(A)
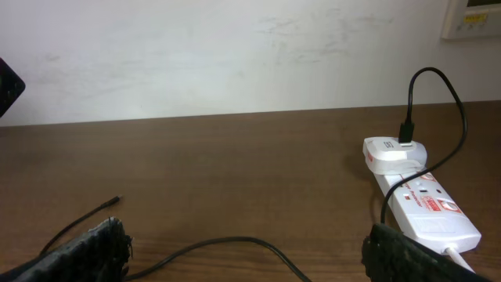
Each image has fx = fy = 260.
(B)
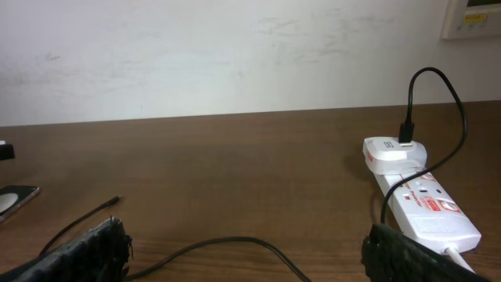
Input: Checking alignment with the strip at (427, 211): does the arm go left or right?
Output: Right.
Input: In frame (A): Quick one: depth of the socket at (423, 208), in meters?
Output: 0.281 m.
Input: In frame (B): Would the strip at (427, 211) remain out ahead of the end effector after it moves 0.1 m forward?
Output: Yes.
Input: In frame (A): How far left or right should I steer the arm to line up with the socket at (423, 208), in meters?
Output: Right: 0.195 m.
